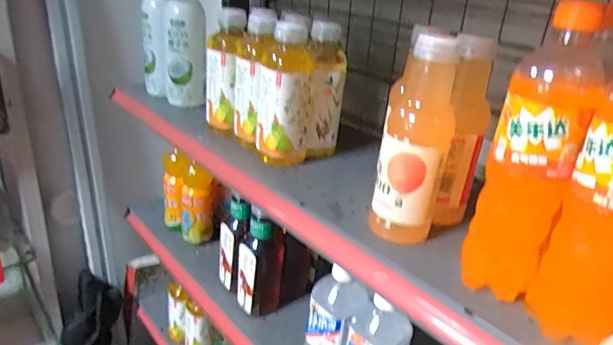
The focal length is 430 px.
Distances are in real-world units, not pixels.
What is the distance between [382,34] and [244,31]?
0.233m

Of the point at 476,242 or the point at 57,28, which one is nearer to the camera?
the point at 476,242

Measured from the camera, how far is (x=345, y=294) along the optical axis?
21.19 inches

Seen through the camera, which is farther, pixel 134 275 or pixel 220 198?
pixel 134 275

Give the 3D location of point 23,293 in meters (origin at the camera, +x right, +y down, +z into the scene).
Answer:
(-0.869, 0.373, 1.316)

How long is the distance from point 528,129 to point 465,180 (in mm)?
155

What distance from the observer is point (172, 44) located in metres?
0.689

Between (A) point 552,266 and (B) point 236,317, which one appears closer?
(A) point 552,266

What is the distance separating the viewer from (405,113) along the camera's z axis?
1.323 feet

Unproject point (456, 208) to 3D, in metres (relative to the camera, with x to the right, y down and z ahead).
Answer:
(0.165, 0.039, 0.470)

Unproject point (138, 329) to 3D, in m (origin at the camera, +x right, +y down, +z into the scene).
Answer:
(-0.488, 0.456, 1.247)

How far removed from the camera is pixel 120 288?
3.981 ft

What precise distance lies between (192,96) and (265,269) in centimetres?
32.6

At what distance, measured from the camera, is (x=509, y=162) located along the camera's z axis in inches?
13.00

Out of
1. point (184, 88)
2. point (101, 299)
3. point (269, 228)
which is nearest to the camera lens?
point (269, 228)

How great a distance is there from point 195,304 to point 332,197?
580mm

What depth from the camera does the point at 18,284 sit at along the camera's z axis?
1389mm

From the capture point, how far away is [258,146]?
590mm

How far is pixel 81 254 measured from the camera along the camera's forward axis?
1.135m

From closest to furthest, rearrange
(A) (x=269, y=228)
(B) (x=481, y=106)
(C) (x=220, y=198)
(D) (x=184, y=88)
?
(B) (x=481, y=106)
(A) (x=269, y=228)
(D) (x=184, y=88)
(C) (x=220, y=198)

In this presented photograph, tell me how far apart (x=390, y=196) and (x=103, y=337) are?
1.099 meters

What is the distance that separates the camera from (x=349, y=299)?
0.534 meters

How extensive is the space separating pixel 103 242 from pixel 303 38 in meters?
0.893
